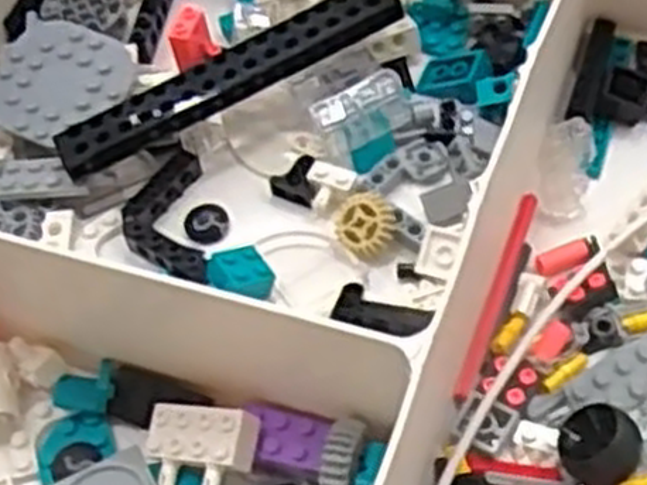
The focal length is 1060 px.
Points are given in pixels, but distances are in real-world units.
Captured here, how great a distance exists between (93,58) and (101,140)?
43 mm

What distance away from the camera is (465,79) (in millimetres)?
383

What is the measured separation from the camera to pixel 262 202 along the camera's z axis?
0.372 metres

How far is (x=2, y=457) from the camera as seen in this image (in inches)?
12.72

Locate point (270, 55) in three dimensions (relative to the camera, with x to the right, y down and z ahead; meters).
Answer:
(-0.018, -0.063, 0.368)

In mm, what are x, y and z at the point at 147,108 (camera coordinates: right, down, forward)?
(-60, -46, 371)

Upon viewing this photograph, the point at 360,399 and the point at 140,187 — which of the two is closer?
the point at 360,399

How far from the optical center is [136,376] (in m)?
0.328

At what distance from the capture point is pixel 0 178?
1.228 ft

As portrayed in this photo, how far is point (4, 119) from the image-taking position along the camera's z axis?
0.386m

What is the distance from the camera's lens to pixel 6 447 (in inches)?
12.81

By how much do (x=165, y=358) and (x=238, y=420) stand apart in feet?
0.122

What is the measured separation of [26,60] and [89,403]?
0.447ft

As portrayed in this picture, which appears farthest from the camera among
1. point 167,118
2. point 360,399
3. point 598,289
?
point 167,118

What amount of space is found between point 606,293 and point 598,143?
2.52 inches

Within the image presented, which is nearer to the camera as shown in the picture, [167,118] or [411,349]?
[411,349]

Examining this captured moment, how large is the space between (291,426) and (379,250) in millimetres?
71

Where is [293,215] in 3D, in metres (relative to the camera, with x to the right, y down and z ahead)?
(-0.010, -0.009, 0.365)

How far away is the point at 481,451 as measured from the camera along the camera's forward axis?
302 millimetres

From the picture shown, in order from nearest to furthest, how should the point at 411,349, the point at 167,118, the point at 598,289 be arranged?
the point at 411,349, the point at 598,289, the point at 167,118

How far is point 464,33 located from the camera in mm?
404

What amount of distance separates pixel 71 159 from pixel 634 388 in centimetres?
19.7
